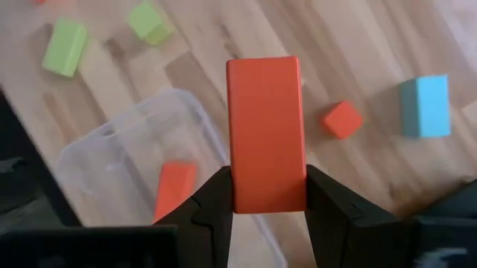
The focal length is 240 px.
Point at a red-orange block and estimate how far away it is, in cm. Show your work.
Pixel: (341, 121)
Edges: (331, 132), (355, 109)
Size in the image = sqrt((355 - 331)**2 + (132 - 109)**2) = 33 px
Physical size ~ 3.4 cm
Depth = focal length * physical size / size in the image = 240 * 3.4 / 33 = 24.7 cm
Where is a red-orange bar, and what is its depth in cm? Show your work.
Pixel: (264, 84)
Edges: (262, 58), (271, 212)
Size in the image = sqrt((271 - 262)**2 + (212 - 58)**2) = 154 px
Physical size ~ 6.1 cm
Depth = focal length * physical size / size in the image = 240 * 6.1 / 154 = 9.5 cm
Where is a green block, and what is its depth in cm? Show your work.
Pixel: (67, 44)
Edges: (57, 73), (74, 21)
Size in the image = sqrt((74 - 57)**2 + (73 - 21)**2) = 55 px
Physical size ~ 6.2 cm
Depth = focal length * physical size / size in the image = 240 * 6.2 / 55 = 27.1 cm
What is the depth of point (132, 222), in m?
0.292
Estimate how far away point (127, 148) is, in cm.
28.9
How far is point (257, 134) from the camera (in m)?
0.095
